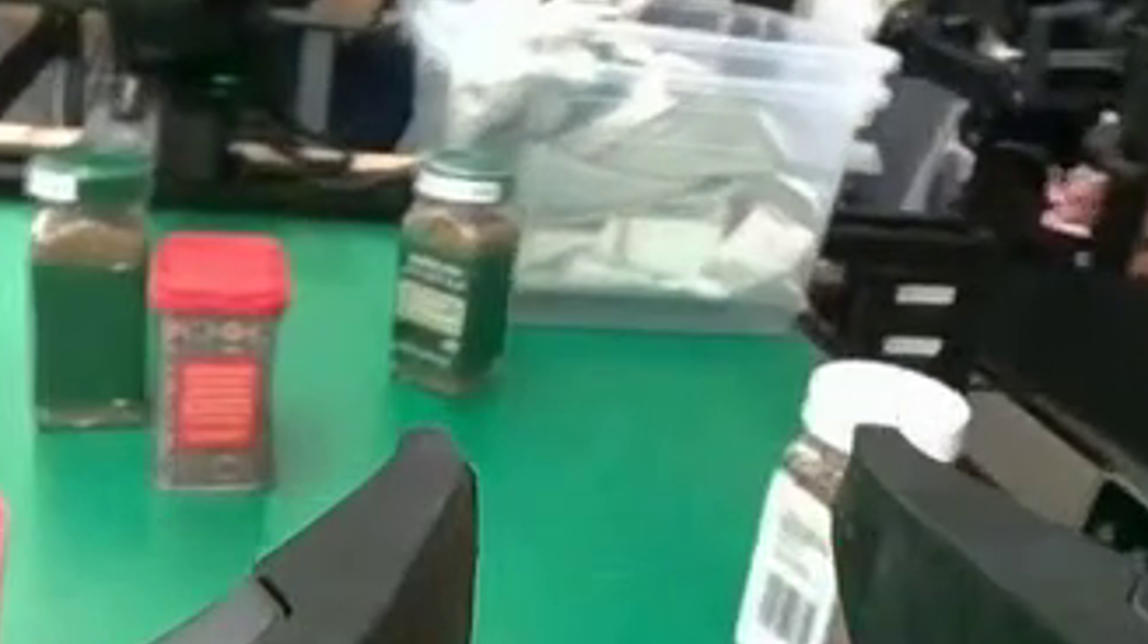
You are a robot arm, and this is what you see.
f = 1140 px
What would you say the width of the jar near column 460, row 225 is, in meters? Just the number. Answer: 0.053
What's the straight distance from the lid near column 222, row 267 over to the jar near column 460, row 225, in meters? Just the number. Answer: 0.113
